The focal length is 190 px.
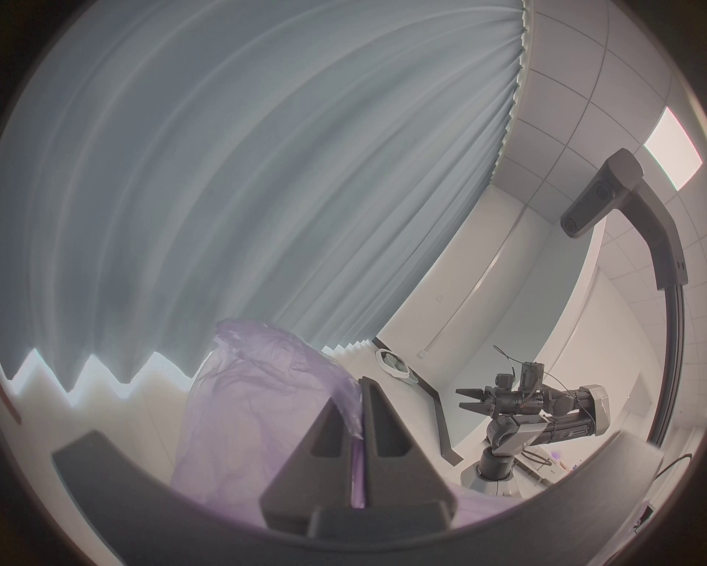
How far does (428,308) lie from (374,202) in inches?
70.85

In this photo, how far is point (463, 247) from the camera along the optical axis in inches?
80.96

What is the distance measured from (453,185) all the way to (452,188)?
4.0 centimetres

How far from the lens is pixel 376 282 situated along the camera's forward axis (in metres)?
1.102

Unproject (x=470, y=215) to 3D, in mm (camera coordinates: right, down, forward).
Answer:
(1448, -838, 2056)

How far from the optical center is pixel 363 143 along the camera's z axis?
0.384 metres

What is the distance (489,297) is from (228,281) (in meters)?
2.381

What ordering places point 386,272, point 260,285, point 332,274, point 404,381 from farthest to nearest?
point 404,381 > point 386,272 > point 332,274 > point 260,285

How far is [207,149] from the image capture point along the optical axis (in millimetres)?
189

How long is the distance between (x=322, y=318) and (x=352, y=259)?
1.071 ft

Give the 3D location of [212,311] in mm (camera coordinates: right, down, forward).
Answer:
(-326, 65, 379)

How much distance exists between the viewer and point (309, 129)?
329mm

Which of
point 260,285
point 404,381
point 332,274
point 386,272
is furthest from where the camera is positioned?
point 404,381

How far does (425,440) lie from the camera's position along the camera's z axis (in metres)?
1.019

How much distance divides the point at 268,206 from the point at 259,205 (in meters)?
0.020

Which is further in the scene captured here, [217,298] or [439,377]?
[439,377]

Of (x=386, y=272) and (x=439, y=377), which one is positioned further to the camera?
(x=439, y=377)

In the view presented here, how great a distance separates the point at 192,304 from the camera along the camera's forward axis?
36.2cm

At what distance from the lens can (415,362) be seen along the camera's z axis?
2049mm

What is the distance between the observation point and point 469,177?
121.2 centimetres

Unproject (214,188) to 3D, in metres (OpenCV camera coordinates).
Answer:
(-0.226, -0.155, 0.249)

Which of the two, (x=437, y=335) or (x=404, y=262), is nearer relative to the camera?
(x=404, y=262)

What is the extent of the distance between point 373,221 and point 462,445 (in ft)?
4.798
